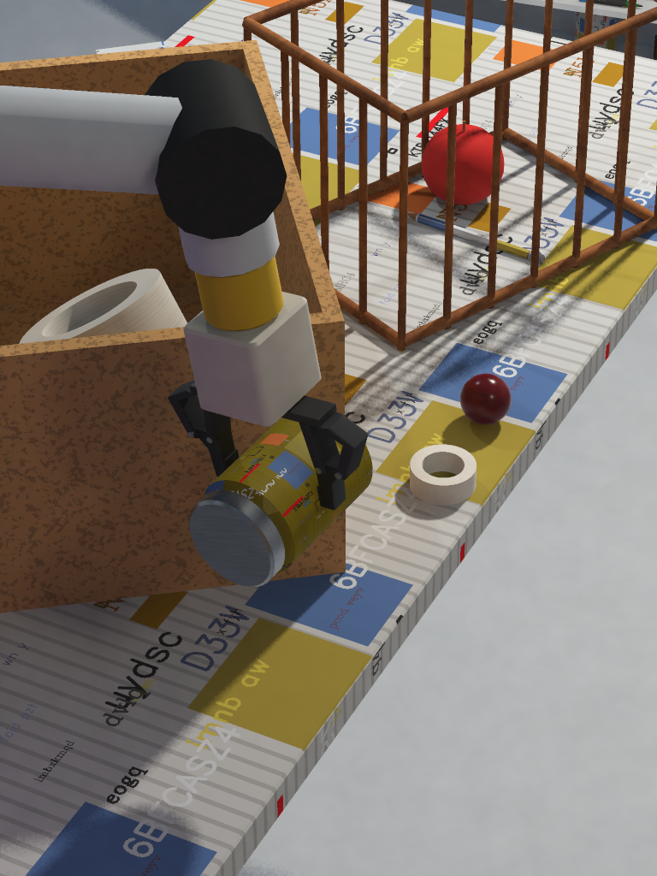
Q1. Of the jar at (267, 507) and the pencil at (475, 236), which one is farther from the camera?
A1. the pencil

Q2. The ball at (485, 399) to the jar at (267, 507), how far?
A2. 40 centimetres

Q3. What's the camera's distance to the spot at pixel (544, 549)?
A3. 313 centimetres

Q4. What depth would a depth sensor at the camera report for the ball at (485, 399)?
A4. 184 centimetres

Q5. The spot at pixel (305, 192): more than 100 centimetres from the lens or not?
A5. yes

